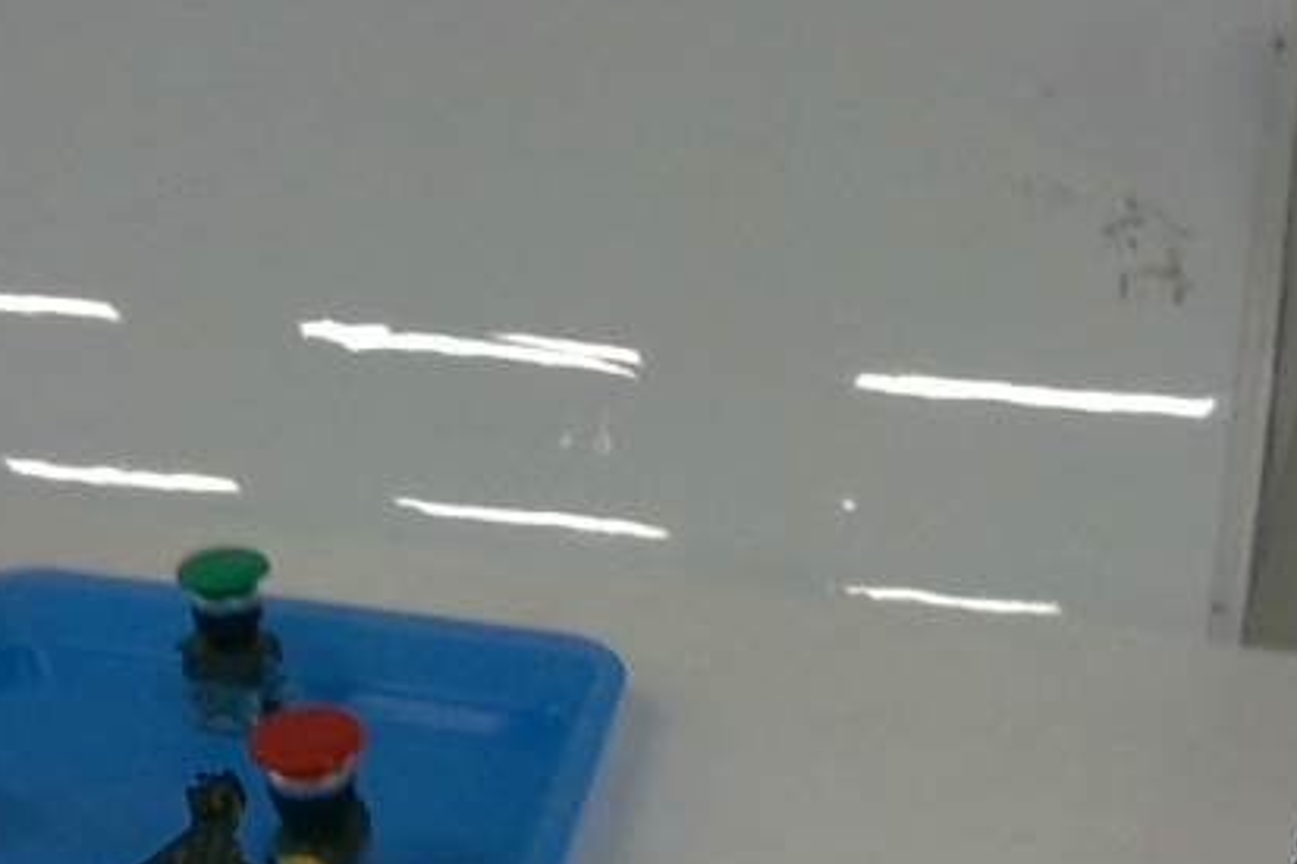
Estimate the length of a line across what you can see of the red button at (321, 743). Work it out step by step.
Actual size: about 3.7 cm
Edges: (249, 743), (362, 743)
Size in pixels = 362 - 249 = 113 px
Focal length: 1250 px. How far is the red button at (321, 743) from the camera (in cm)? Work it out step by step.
Depth = focal length * actual size / size in pixels = 1250 * 3.7 / 113 = 40.9 cm
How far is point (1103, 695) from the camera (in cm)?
63.9
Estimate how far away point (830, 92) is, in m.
0.732
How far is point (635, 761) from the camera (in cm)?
55.9
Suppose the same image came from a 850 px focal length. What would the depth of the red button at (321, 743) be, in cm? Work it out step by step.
Depth = focal length * actual size / size in pixels = 850 * 3.7 / 113 = 27.8 cm
